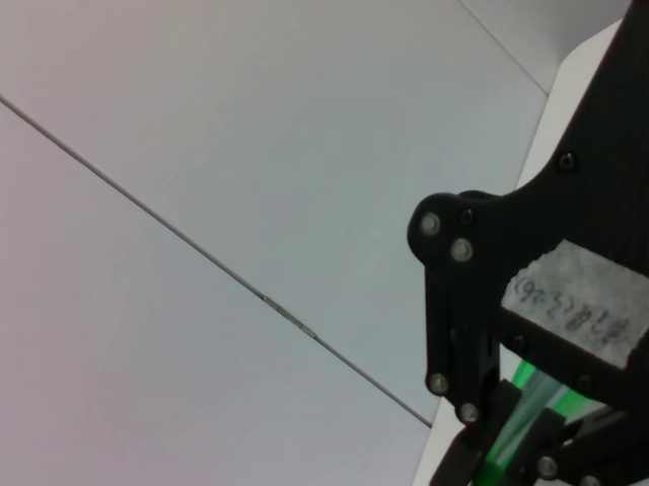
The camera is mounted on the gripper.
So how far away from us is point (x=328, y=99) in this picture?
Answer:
About 48.0 centimeters.
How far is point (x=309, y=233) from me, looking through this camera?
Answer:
It's roughly 44.6 centimeters from the lens.
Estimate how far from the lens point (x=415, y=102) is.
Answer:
Maybe 52.6 centimeters.
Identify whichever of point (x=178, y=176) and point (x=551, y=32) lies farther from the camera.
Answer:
Point (x=551, y=32) lies farther out.
